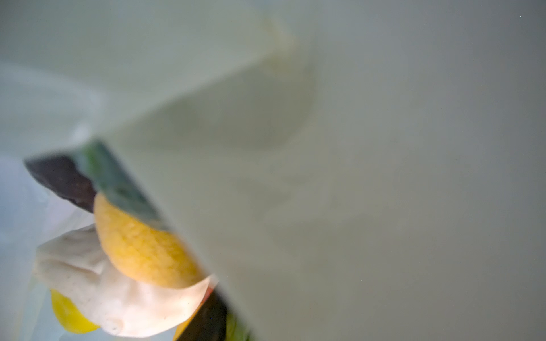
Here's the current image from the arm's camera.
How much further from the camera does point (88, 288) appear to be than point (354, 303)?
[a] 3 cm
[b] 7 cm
[a]
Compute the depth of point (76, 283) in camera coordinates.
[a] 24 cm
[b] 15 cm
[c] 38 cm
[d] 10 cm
[d]
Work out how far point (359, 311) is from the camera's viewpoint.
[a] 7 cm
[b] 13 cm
[a]
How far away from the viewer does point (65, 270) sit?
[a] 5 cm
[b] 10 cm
[b]
